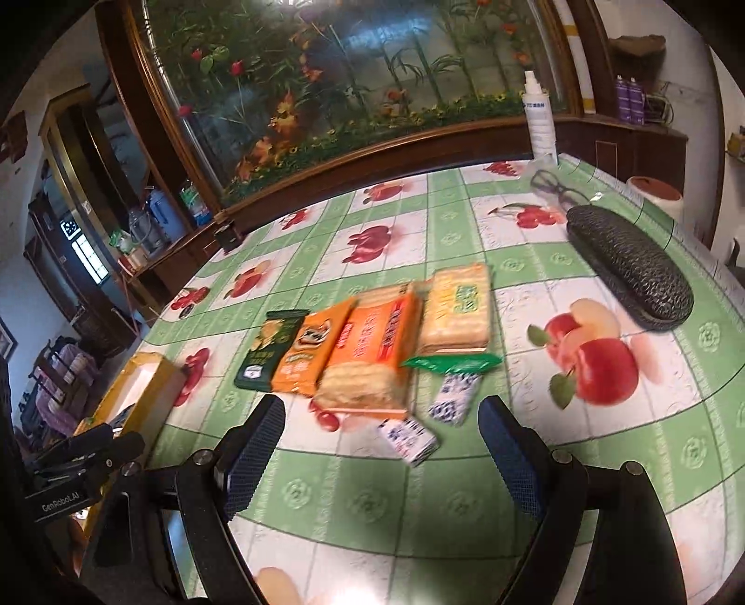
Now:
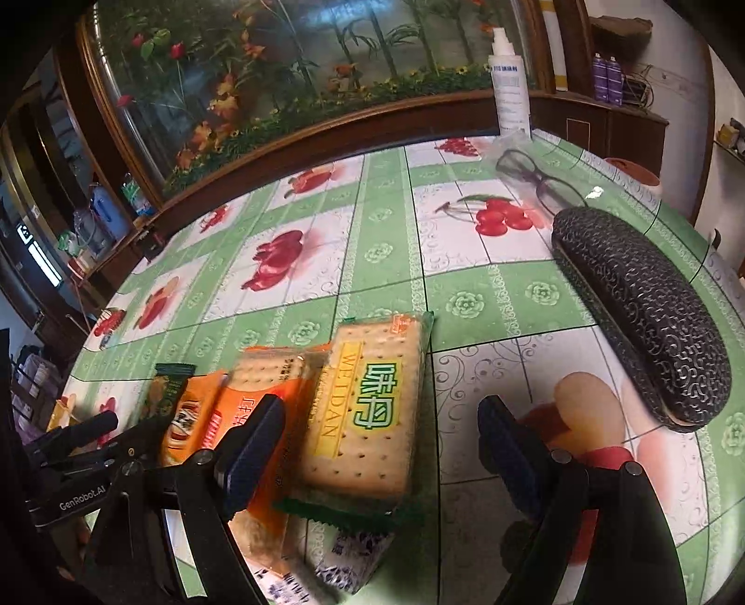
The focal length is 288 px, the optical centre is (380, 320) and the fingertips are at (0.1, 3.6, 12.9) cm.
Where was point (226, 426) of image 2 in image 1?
[359, 328]
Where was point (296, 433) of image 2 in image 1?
[411, 326]
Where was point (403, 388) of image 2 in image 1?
[481, 295]
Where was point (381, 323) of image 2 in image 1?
[464, 268]
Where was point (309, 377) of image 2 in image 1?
[416, 297]
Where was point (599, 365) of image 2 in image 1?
[599, 295]
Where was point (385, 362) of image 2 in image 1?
[469, 284]
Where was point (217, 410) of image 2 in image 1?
[349, 321]
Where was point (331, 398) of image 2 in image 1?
[439, 302]
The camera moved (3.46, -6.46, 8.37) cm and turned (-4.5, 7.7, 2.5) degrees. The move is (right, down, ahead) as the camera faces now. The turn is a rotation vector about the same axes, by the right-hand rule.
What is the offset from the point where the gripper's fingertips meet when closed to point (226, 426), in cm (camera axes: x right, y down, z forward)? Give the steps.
Same point in image 1: (359, 328)
Lens distortion: too large to triangulate
Depth by eye: about 12.5 cm
Right of the camera: about -7.9 cm
Down from the camera: about 5.5 cm
From the fingertips = (right, down, depth) - fingertips = (-7.9, 5.5, 12.5) - (0.1, 3.6, 12.9) = (-8.0, 1.9, -0.4) cm
Would closing now pinch that exact spot? no
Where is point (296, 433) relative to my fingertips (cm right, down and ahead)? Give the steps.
Same point in image 1: (411, 326)
Lens distortion: too large to triangulate
Depth by eye: about 11.7 cm
Right of the camera: about -3.7 cm
Down from the camera: about 5.0 cm
From the fingertips = (right, down, depth) - fingertips = (-3.7, 5.0, 11.7) - (0.1, 3.6, 12.9) = (-3.8, 1.4, -1.2) cm
Would closing now pinch that exact spot? maybe
